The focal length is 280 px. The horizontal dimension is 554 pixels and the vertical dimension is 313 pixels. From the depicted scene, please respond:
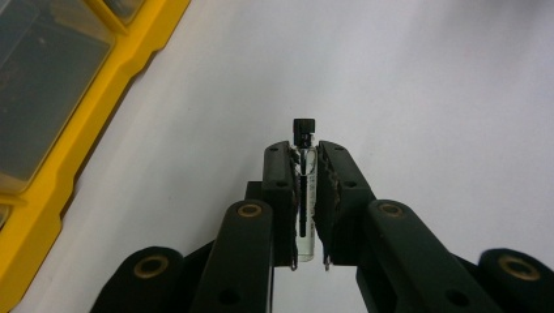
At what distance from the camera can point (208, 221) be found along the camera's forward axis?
179mm

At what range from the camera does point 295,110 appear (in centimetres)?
19.5

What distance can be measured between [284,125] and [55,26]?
138 mm

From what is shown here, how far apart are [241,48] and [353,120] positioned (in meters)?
0.10

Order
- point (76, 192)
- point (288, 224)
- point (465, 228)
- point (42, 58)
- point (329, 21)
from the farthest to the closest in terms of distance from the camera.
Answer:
point (329, 21) → point (76, 192) → point (465, 228) → point (42, 58) → point (288, 224)

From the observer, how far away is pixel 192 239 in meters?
0.18

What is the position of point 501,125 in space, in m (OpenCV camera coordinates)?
(0.146, -0.020, 0.183)

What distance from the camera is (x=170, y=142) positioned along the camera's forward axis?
19.4 centimetres

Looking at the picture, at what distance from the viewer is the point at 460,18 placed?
8.08 inches

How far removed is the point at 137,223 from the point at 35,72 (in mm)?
101

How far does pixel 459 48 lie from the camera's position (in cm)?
19.9

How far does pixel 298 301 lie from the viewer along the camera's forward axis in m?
0.16

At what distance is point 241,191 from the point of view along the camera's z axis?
0.18 meters

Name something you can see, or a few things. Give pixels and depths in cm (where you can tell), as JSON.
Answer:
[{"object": "black cap", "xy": [303, 128], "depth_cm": 8.8}, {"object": "small clear glass vial", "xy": [307, 215]}]

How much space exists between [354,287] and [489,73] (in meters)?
0.17

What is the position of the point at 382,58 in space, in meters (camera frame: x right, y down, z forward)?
(0.075, -0.070, 0.201)

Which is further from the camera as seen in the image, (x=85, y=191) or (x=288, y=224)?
(x=85, y=191)

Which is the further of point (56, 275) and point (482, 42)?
point (482, 42)
